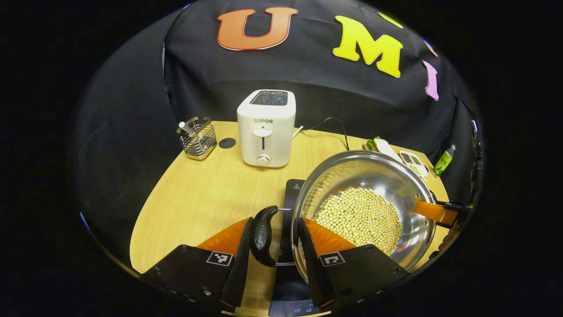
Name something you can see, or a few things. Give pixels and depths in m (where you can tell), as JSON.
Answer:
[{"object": "white toaster", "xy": [266, 127], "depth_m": 0.251}, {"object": "wire basket", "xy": [198, 137]}, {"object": "steel pot", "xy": [352, 169], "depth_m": 0.214}, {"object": "black induction cooktop", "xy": [288, 202], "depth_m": 0.225}]

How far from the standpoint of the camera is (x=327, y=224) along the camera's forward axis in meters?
0.18

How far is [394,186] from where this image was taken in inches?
7.88

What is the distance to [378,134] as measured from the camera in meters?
0.55

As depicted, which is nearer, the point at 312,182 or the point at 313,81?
the point at 312,182

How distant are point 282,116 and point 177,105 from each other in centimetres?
55.6

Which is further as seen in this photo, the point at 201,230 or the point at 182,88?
the point at 182,88

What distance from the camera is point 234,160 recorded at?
1.130 ft

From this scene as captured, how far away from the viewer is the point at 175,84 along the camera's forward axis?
0.39m

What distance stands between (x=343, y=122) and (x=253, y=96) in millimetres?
402

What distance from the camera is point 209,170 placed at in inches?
12.26

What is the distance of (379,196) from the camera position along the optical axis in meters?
0.21

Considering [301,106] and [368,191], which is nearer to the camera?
[368,191]

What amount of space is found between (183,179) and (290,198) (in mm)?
255

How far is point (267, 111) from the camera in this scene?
0.24 m

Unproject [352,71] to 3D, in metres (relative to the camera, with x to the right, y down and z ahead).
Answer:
(0.279, -0.384, 0.378)

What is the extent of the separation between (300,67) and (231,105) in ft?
1.02

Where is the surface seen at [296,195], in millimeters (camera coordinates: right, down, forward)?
(29, 68, 235)
